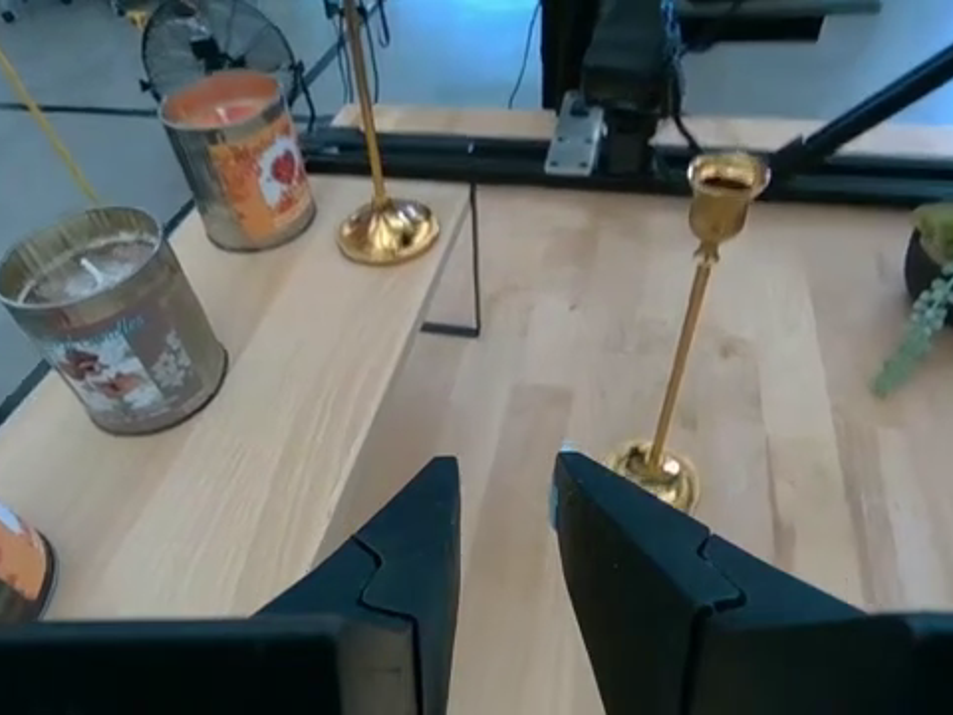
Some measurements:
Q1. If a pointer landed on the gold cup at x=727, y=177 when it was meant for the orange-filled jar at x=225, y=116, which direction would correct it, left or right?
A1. Left

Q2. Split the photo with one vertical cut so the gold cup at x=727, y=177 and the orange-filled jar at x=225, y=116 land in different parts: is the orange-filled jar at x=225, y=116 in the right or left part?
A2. Left

